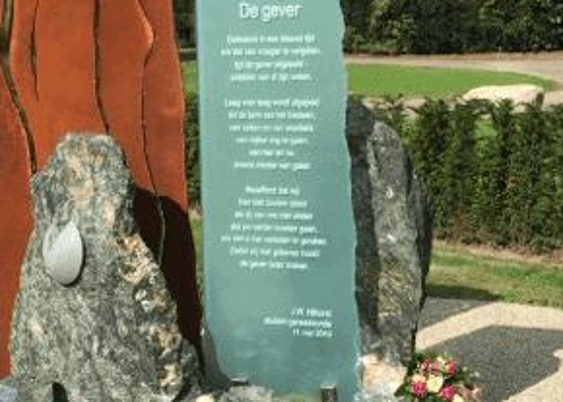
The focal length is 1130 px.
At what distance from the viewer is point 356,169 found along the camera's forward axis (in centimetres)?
656

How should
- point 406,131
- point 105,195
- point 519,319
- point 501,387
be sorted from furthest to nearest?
point 406,131
point 519,319
point 501,387
point 105,195

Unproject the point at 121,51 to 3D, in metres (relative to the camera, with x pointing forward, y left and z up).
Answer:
(6.62, 0.95, 0.89)

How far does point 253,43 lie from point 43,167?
4.64 ft

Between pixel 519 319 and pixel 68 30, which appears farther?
pixel 519 319

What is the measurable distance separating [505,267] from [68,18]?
576 centimetres

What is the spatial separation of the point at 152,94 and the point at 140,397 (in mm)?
1802

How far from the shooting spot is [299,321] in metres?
6.66

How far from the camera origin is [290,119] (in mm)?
6535

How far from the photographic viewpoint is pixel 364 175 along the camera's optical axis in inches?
258

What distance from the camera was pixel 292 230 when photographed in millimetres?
6610

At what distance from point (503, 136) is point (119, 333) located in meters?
6.30

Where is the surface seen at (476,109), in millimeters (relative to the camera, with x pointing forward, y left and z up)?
(11626, -1986, 936)

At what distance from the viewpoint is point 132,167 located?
6.66 m

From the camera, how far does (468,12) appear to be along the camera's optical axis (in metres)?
33.7

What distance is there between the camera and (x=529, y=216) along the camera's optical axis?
1134cm

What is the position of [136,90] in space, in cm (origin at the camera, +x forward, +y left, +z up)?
(665, 86, 66)

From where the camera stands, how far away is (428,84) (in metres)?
27.0

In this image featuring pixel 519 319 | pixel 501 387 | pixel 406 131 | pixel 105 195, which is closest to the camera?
pixel 105 195

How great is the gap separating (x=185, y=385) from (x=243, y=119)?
1.59 m

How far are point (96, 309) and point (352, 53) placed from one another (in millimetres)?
30729

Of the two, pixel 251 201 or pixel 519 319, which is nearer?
pixel 251 201

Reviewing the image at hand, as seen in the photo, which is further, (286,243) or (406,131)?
(406,131)
